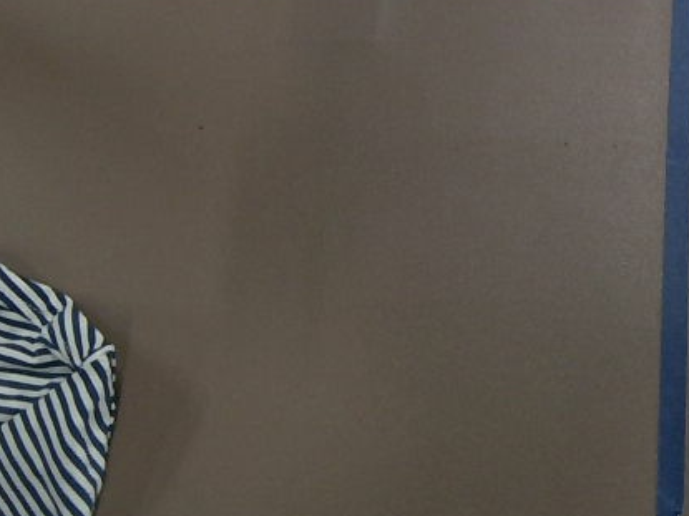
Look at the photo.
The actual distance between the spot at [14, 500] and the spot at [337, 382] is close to 5.5 in.
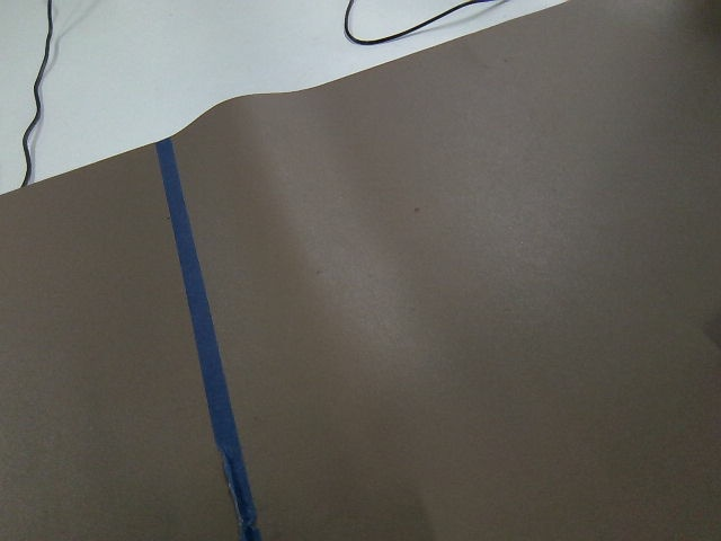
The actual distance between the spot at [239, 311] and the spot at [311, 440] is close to 2.9 in.
